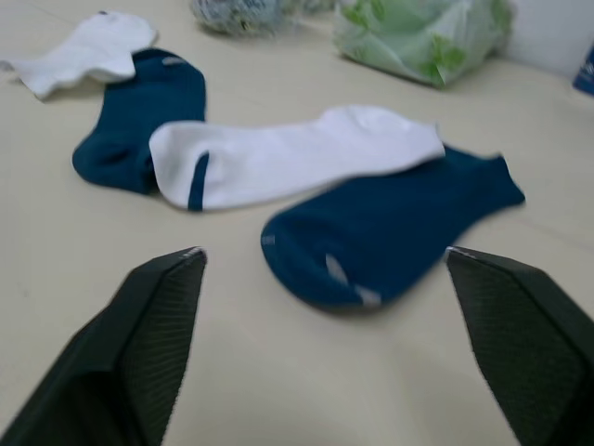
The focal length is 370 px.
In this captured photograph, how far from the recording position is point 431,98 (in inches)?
14.89

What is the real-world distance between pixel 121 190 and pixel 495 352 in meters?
0.203

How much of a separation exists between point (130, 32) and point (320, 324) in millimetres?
401

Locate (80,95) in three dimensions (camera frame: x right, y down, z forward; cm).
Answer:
(-17.3, -10.3, 28.9)

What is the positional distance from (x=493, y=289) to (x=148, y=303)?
0.072m

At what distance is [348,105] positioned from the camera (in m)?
0.341

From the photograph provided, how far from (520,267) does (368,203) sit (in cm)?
14.6

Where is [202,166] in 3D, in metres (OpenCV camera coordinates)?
(-0.056, -0.034, 0.220)

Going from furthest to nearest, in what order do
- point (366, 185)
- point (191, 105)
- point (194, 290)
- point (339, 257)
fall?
point (191, 105), point (366, 185), point (339, 257), point (194, 290)

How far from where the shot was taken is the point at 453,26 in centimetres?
36.5

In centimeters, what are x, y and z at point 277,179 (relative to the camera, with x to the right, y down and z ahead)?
(-1.1, -2.7, 23.2)

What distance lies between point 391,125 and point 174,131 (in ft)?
0.562

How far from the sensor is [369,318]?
167 millimetres

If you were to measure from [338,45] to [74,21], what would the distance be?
311mm

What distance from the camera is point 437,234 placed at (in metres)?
0.209

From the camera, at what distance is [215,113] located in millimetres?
293

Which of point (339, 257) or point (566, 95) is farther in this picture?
point (566, 95)

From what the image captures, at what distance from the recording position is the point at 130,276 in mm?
75

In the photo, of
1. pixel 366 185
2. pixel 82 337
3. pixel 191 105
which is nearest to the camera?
pixel 82 337

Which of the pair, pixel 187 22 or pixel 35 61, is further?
pixel 187 22

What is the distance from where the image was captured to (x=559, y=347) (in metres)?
0.061

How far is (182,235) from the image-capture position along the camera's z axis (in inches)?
7.57

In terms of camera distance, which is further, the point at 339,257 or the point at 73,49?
the point at 73,49
